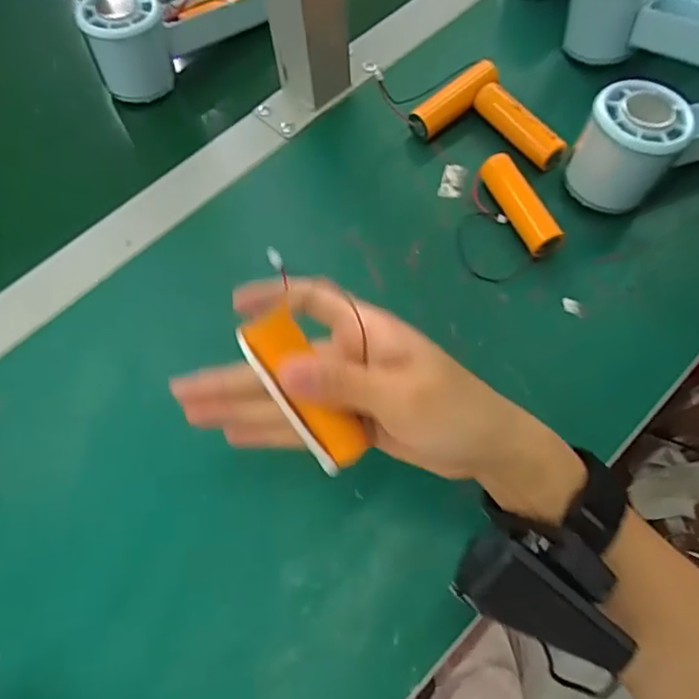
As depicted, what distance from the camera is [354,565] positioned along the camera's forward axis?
0.294m

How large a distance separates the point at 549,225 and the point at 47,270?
1.064 ft

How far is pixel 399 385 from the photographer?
222mm

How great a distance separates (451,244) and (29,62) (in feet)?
2.908

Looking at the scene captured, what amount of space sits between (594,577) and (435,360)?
107 mm

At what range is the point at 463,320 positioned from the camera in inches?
13.70

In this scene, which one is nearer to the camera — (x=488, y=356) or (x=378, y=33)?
(x=488, y=356)

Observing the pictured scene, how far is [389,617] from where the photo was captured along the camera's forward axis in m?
0.284

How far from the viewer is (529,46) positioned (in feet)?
1.499

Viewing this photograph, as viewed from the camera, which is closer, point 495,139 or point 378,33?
point 495,139

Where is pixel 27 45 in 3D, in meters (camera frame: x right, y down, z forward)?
(-0.508, -0.479, 0.903)

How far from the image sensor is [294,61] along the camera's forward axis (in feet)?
1.318

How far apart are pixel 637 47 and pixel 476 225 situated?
18.6 centimetres

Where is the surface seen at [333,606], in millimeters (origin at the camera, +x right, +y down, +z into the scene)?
(-8, 128, 285)

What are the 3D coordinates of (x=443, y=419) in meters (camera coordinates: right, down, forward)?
(0.037, 0.027, 0.224)

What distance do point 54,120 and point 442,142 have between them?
2.737 ft

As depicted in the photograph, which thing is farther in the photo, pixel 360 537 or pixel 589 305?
pixel 589 305

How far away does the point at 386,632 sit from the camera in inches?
11.06

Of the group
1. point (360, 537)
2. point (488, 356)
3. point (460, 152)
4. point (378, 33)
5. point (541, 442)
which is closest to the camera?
point (541, 442)

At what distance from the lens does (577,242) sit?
1.231ft

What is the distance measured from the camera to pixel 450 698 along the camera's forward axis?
39.0cm

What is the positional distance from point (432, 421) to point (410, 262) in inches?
6.65

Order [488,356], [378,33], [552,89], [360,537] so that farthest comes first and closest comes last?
[378,33]
[552,89]
[488,356]
[360,537]
